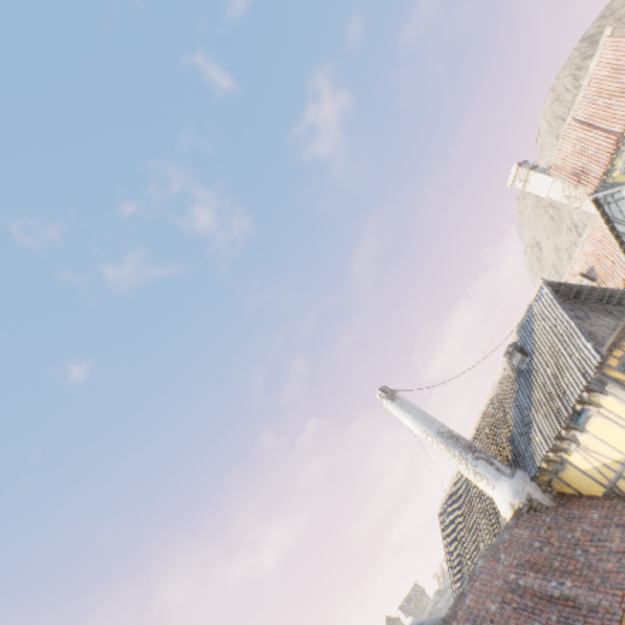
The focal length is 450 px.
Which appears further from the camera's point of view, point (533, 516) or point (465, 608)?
point (533, 516)

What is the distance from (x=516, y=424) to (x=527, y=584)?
5851 millimetres

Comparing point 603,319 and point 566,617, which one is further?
point 603,319

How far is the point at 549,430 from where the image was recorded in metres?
15.0

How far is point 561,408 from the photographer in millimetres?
14420

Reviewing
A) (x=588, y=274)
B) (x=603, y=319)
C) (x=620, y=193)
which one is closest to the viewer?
(x=603, y=319)

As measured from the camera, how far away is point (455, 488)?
2210 centimetres

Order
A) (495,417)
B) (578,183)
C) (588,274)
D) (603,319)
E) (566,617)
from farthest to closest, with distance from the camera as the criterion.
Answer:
(588,274) > (578,183) > (495,417) > (603,319) > (566,617)

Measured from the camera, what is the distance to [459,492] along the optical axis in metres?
21.5

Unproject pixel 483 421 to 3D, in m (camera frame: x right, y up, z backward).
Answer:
(7.59, -4.62, -20.02)

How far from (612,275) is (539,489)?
1357 centimetres

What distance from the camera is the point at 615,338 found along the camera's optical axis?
15491mm

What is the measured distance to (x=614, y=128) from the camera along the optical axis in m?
19.8

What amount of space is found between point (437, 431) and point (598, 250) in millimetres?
14917

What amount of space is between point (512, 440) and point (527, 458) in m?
1.44

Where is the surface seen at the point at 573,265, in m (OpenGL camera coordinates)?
(15.48, 2.87, -25.84)

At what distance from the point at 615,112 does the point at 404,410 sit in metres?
17.0

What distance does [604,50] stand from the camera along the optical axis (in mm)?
20434

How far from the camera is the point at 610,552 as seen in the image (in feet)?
40.9

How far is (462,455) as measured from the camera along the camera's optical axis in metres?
16.9

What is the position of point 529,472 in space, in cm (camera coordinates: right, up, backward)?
(751, -537, -1584)

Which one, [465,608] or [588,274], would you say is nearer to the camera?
[465,608]

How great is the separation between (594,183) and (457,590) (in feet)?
63.9
